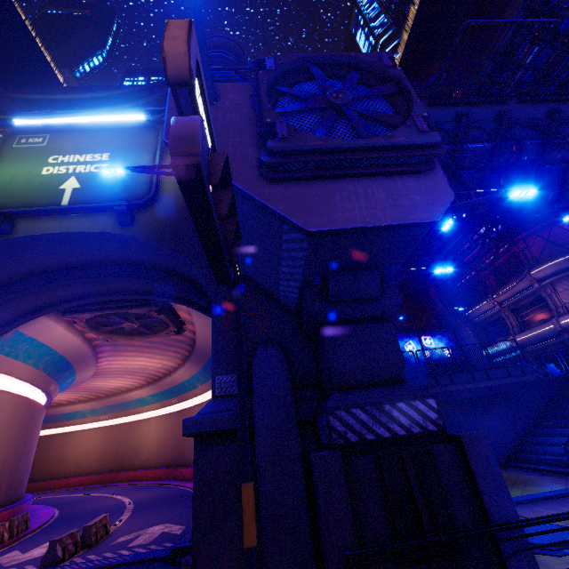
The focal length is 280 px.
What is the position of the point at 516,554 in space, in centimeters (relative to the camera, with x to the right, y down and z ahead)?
(407, 474, 500)

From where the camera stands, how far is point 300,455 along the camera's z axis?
7.40m

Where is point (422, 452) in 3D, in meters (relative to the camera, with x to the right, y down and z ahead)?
(3.04, 3.69, 6.26)

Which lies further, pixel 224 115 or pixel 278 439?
pixel 224 115

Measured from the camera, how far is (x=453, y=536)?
504 cm

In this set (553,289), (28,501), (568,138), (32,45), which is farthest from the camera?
(32,45)

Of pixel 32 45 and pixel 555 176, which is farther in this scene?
pixel 32 45

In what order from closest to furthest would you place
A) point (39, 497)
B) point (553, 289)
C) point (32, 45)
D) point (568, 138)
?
point (568, 138)
point (553, 289)
point (39, 497)
point (32, 45)

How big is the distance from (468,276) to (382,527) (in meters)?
34.6

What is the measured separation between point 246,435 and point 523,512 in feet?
33.8

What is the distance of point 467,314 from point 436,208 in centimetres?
3298

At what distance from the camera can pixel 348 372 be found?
7.89 m

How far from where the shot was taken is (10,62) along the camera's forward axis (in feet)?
180

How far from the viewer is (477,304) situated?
3222cm

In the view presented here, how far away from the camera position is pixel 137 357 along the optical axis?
2942 cm

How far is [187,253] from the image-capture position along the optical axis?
12.0 metres

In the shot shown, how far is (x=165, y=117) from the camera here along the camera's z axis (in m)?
8.16

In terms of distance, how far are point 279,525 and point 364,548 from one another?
2.41 meters

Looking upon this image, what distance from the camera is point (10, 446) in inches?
712

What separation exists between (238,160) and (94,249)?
998 centimetres

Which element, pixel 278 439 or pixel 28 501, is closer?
pixel 278 439

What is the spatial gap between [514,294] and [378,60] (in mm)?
28852

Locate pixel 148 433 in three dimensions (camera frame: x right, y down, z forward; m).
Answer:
(-19.28, 21.04, 40.19)
